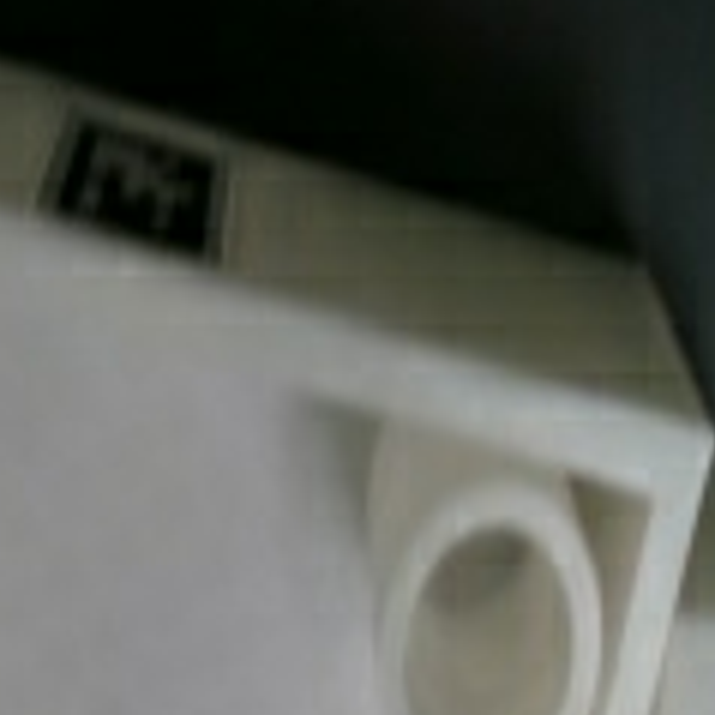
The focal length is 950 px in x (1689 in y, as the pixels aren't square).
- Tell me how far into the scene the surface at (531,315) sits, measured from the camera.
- Roughly 0.141m
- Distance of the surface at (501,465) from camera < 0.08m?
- No
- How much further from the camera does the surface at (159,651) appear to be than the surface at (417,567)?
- Roughly 0.036m
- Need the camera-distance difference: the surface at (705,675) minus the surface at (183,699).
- Roughly -0.032m
